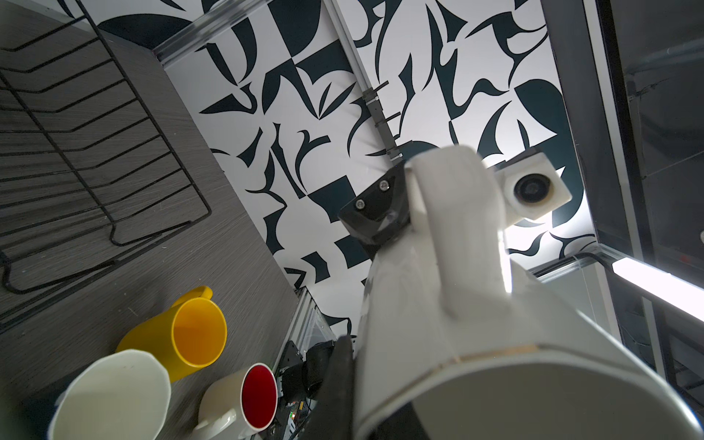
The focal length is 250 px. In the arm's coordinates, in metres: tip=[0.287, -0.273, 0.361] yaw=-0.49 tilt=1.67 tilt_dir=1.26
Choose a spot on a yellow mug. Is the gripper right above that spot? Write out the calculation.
Yellow mug: pixel (184, 335)
Going straight down, the gripper lands: below the image
Error right in the image ≈ 0.041 m
Error up in the image ≈ 0.226 m
Image right, in the arm's axes = (cos(yaw), sin(yaw)) = (cos(-0.49), sin(-0.49)) = (0.882, -0.471)
Image up, in the arm's axes = (-sin(yaw), cos(yaw)) = (0.471, 0.882)
Move = error right * image right + error up * image up = 0.041 * (0.882, -0.471) + 0.226 * (0.471, 0.882) = (0.143, 0.180) m
New position = tip + move = (0.287, -0.273) + (0.143, 0.180) = (0.430, -0.093) m
Length of the move = sqrt(0.143^2 + 0.180^2) = 0.230 m
Lined up (within 0.02 m)? 0.230 >= 0.02, so no
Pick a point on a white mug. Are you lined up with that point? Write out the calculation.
White mug: pixel (238, 404)
Going straight down, the gripper lands: below the image
Error right in the image ≈ 0.150 m
Error up in the image ≈ 0.192 m
Image right, in the arm's axes = (cos(yaw), sin(yaw)) = (cos(-0.49), sin(-0.49)) = (0.882, -0.471)
Image up, in the arm's axes = (-sin(yaw), cos(yaw)) = (0.471, 0.882)
Move = error right * image right + error up * image up = 0.150 * (0.882, -0.471) + 0.192 * (0.471, 0.882) = (0.223, 0.099) m
New position = tip + move = (0.287, -0.273) + (0.223, 0.099) = (0.510, -0.174) m
Length of the move = sqrt(0.223^2 + 0.099^2) = 0.244 m
Lined up (within 0.02 m)? 0.244 >= 0.02, so no
